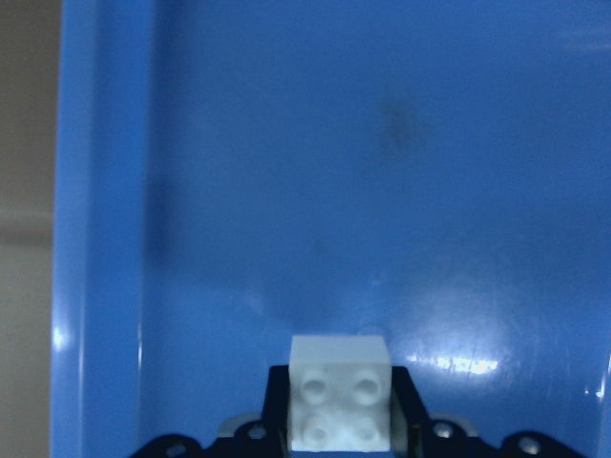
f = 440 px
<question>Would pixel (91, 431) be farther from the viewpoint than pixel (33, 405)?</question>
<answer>Nope</answer>
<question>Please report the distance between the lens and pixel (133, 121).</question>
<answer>Depth: 191 mm.</answer>
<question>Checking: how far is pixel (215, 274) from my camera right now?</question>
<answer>205 mm or so.</answer>
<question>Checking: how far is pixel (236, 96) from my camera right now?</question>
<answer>Roughly 197 mm from the viewpoint.</answer>
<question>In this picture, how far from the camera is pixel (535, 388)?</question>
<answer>Depth: 205 mm.</answer>
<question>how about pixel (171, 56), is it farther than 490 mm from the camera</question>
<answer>Nope</answer>
